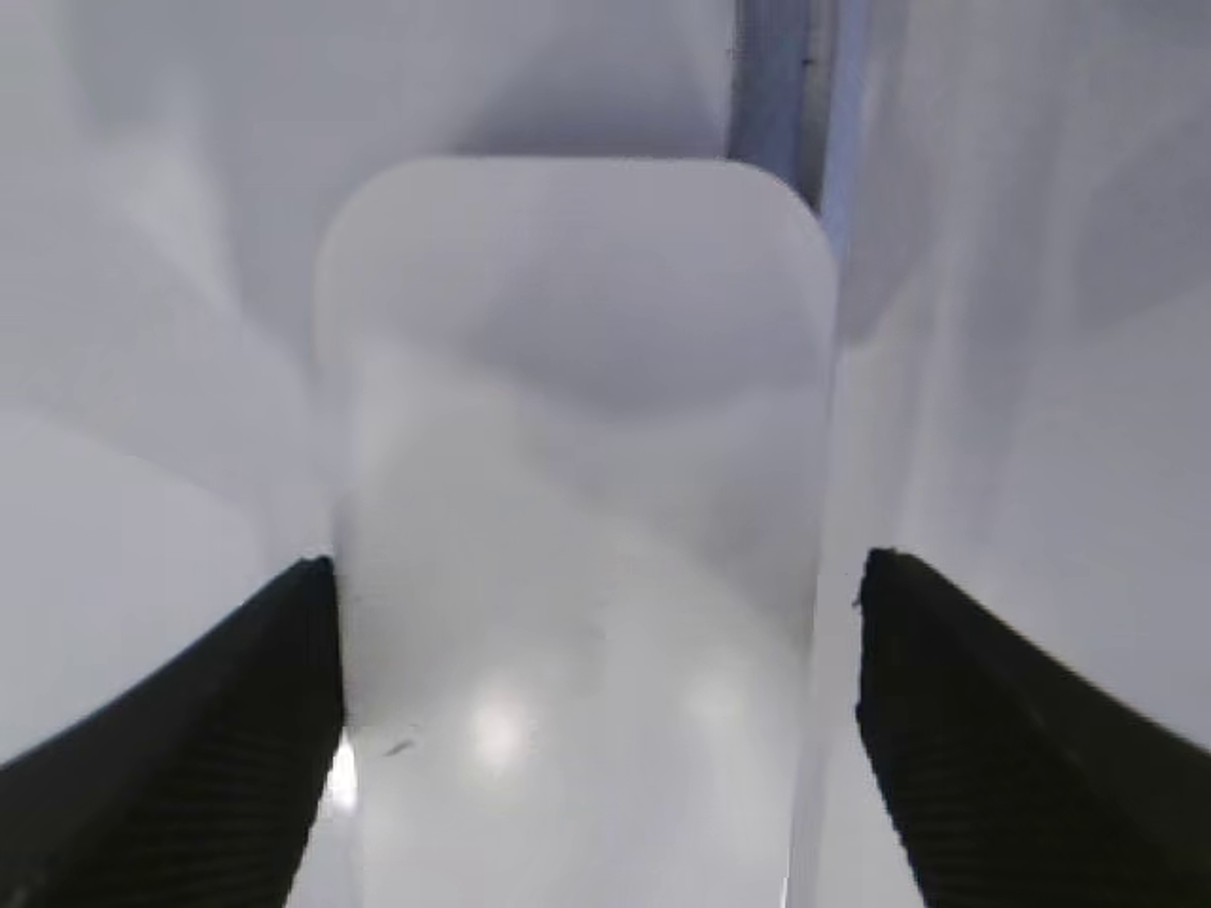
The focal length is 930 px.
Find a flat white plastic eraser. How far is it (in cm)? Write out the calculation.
Pixel: (578, 549)
Edge pixels: (339, 532), (818, 532)
Size in the image = 818 - 339 = 479 px
Physical size ≈ 5.9 cm
Depth = focal length × physical size / size in the image = 930 × 5.9 / 479 = 11.5 cm
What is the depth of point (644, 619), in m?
0.119
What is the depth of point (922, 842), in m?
0.103
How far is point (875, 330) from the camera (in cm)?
15.4
